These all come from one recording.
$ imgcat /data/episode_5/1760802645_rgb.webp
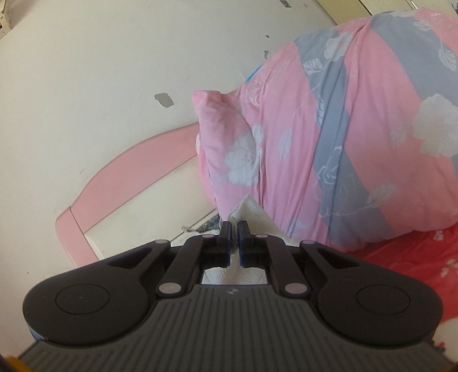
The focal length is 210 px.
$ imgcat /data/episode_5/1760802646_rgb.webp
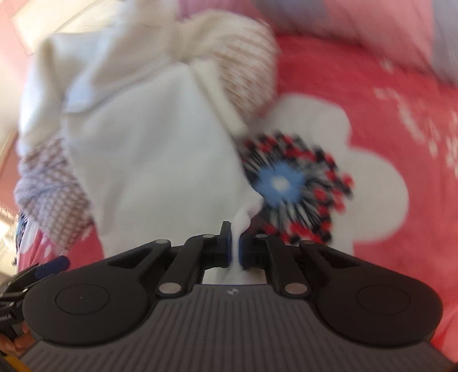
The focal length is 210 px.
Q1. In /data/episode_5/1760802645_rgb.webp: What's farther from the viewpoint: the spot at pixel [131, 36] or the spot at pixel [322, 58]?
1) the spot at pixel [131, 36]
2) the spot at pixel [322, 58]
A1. 1

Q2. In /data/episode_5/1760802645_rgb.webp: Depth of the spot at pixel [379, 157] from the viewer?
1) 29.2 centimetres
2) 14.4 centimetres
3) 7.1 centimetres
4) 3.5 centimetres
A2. 1

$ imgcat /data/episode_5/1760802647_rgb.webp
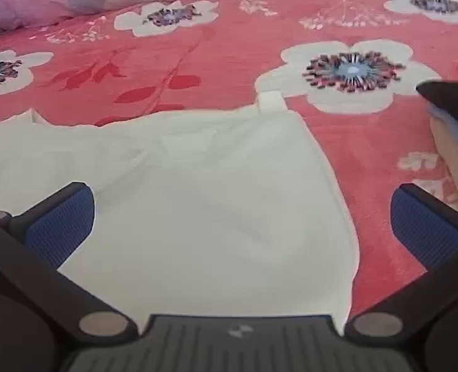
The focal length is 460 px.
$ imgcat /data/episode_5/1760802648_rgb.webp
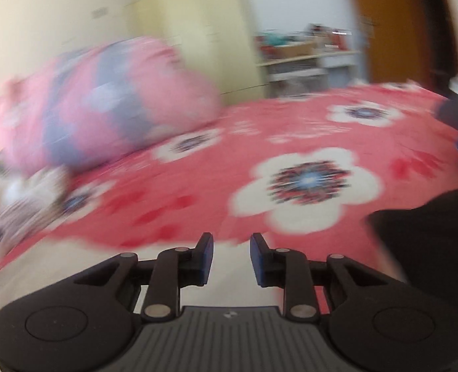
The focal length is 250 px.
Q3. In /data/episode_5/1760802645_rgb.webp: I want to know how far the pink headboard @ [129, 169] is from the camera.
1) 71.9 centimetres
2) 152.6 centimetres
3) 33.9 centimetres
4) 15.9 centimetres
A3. 1

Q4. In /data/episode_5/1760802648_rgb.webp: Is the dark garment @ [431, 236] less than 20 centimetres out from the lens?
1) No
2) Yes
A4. 2

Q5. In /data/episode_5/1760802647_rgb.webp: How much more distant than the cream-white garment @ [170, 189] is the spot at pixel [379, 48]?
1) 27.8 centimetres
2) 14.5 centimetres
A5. 1

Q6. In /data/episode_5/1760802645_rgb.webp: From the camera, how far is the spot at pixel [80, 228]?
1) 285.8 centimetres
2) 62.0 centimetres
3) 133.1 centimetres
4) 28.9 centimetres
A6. 2

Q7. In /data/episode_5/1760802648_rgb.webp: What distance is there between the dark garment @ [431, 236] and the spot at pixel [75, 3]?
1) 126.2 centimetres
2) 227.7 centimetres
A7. 2

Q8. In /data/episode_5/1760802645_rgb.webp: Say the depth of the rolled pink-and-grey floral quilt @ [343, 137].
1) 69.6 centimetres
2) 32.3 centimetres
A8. 2

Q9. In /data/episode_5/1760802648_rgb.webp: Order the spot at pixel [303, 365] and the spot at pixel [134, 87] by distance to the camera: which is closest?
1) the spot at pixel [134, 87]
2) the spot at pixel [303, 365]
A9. 2

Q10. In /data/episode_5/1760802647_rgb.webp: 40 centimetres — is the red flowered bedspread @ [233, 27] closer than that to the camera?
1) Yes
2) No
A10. 2

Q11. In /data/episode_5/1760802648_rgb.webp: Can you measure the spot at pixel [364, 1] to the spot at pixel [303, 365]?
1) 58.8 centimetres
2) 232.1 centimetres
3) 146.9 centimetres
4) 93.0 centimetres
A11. 2

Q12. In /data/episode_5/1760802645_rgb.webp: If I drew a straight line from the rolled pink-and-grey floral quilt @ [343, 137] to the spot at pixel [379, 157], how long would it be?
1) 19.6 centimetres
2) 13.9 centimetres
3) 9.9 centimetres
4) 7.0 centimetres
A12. 4

